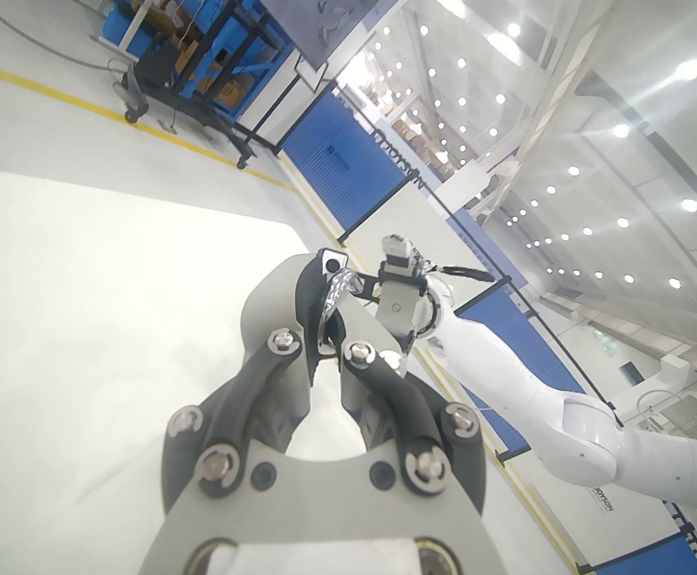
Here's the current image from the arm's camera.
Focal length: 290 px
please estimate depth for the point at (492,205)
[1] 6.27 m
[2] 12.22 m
1
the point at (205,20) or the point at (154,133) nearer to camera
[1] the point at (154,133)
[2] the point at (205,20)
1
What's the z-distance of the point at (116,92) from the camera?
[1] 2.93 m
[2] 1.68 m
2
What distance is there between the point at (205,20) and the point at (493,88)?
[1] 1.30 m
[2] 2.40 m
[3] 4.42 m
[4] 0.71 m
3
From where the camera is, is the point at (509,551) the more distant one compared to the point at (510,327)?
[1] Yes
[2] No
2
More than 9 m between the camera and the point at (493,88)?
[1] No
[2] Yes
1
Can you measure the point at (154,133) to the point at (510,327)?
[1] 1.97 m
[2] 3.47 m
2
